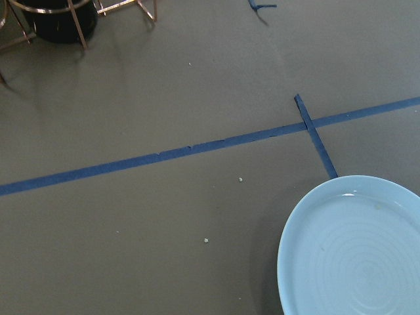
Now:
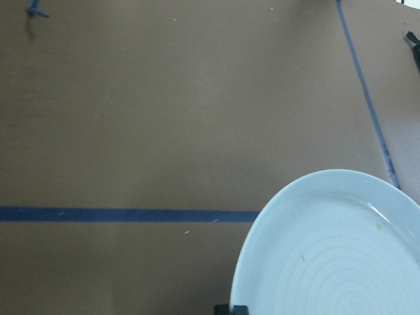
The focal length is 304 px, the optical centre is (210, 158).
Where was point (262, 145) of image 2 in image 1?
out of view
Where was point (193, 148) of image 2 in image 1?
[400, 66]
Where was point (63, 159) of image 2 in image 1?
[332, 86]
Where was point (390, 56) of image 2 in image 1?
out of view
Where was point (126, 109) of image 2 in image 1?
[350, 47]
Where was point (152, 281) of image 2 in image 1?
[412, 152]
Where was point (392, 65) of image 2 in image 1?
out of view
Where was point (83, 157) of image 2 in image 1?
[341, 83]
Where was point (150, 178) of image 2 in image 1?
[384, 89]
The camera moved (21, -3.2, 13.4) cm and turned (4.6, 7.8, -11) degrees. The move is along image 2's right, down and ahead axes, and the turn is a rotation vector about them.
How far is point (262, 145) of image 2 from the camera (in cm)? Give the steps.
Match in image 1: out of view, so can't triangulate
Estimated depth ≈ 30.9 cm
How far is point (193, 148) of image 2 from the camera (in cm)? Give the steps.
Match in image 1: (400, 66)
Lens distortion: small
Corrected for the turn = (400, 66) rotated by (-4.6, -7.8, 11) degrees = (355, 128)
Disparity in x = 355 - 193 = 162 px
Pixels from centre = 355 - 210 = 145 px
Depth = (focal length · move right - pixels from centre · move ahead) / disparity = (304 · 21 - 145 · 13.4) / 162 = (6384 - 1943) / 162 = 4441 / 162 = 27.4 cm
